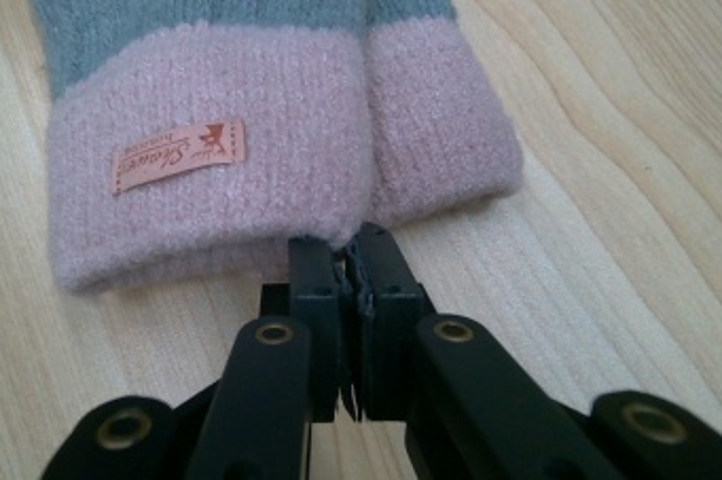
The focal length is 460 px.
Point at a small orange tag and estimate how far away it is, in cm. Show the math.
Pixel: (197, 146)
Edges: (114, 169), (245, 135)
Apparent size = sqrt((245 - 114)^2 + (169 - 135)^2) = 135 px
True size ≈ 2.7 cm
Depth = focal length * true size / apparent size = 460 * 2.7 / 135 = 9.2 cm
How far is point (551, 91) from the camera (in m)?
0.137
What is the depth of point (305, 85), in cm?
9.3
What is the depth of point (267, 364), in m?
0.062
